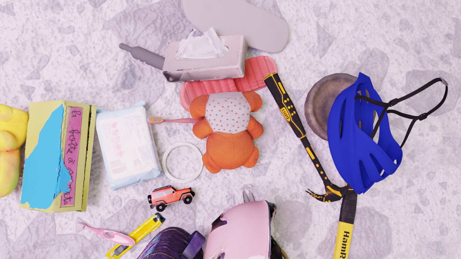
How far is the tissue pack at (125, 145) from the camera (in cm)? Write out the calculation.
Opposite edges: (118, 109), (137, 184)
True size ≈ 16.7 cm
Size in pixels = √((137 − 118)² + (184 − 109)²) = 77 px
Focal length ≈ 330 px
Distance = focal length × true size / size in pixels = 330 × 16.7 / 77 = 71.6 cm
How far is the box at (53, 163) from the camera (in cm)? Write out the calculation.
Opposite edges: (63, 100), (52, 213)
True size ≈ 23.2 cm
Size in pixels = √((63 − 52)² + (213 − 100)²) = 114 px
Distance = focal length × true size / size in pixels = 330 × 23.2 / 114 = 67.2 cm
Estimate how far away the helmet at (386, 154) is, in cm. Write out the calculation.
Opposite edges: (440, 77), (358, 194)
True size ≈ 27.2 cm
Size in pixels = √((440 − 358)² + (194 − 77)²) = 143 px
Distance = focal length × true size / size in pixels = 330 × 27.2 / 143 = 62.8 cm
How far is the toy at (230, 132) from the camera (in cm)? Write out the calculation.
Opposite edges: (226, 92), (226, 169)
True size ≈ 17.0 cm
Size in pixels = 169 − 92 = 77 px
Distance = focal length × true size / size in pixels = 330 × 17.0 / 77 = 72.9 cm
